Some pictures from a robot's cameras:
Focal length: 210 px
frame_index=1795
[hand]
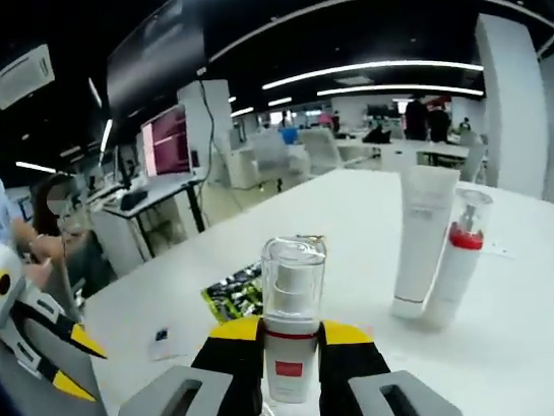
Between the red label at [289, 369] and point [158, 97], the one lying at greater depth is point [158, 97].
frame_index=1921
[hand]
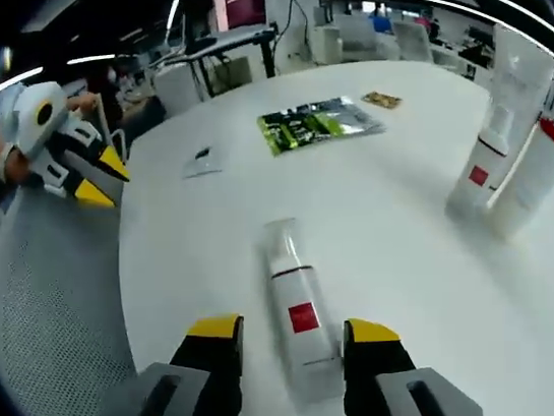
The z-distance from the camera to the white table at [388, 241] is 0.15 m.
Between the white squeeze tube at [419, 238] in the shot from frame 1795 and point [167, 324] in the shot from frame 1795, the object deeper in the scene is point [167, 324] in the shot from frame 1795.
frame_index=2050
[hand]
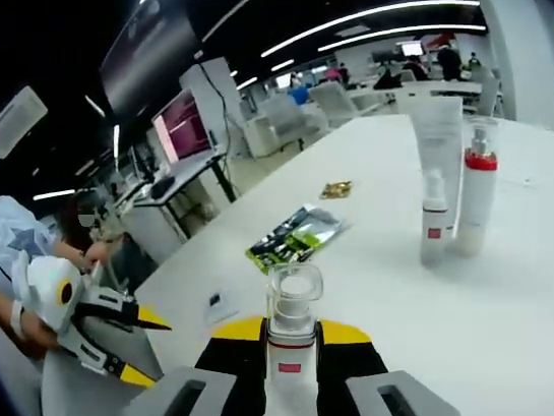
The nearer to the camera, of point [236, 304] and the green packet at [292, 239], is point [236, 304].
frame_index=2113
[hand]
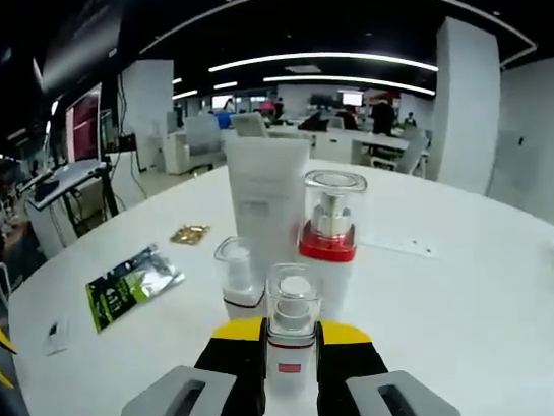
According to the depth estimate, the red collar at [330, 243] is 0.13 m from the camera.
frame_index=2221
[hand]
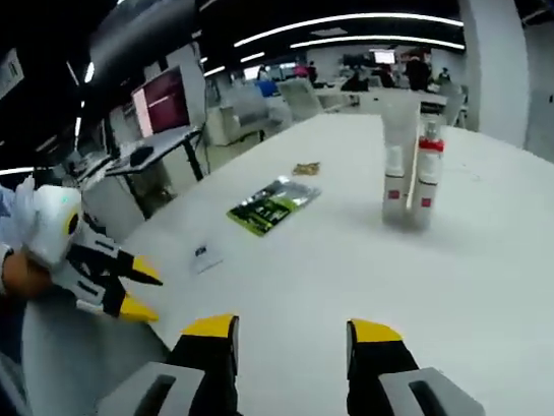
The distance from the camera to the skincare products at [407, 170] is 0.26 m.
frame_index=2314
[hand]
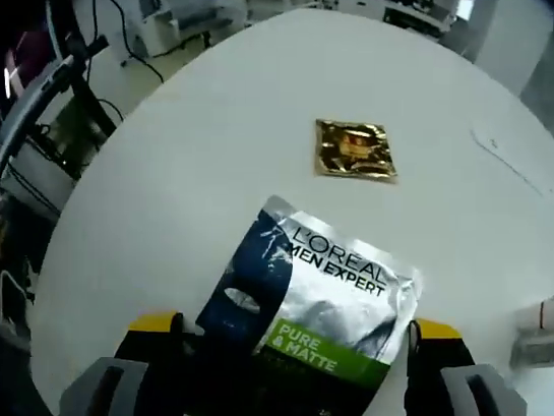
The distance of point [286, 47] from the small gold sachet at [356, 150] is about 0.26 m.
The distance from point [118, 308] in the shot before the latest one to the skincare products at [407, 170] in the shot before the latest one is 0.40 m.
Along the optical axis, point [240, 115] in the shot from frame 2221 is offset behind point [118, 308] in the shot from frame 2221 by 2.29 m.
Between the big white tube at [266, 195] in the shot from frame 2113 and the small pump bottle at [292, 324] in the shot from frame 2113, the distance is 0.08 m.
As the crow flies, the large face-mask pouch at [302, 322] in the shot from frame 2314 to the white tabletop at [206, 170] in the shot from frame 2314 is 0.13 m.
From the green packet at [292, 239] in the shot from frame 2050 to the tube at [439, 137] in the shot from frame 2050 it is 0.27 m.
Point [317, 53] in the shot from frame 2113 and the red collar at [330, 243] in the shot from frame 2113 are 4.89 m apart.
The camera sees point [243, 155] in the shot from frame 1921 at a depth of 0.26 m.
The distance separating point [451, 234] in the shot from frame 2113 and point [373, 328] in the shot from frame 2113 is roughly 0.34 m.
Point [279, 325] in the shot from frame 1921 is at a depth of 0.13 m.
